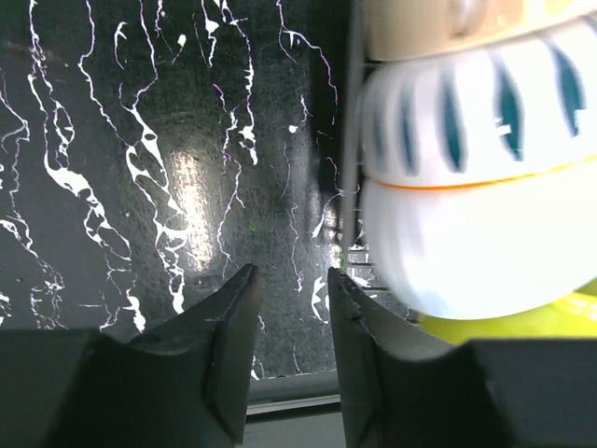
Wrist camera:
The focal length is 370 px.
In the gripper's forward direction, the gap from the tips to the tan bowl seen at 403,28 measures 60 millimeters.
Measured left/right from the fingertips, the tan bowl seen at 403,28 sits 40 millimeters to the right.
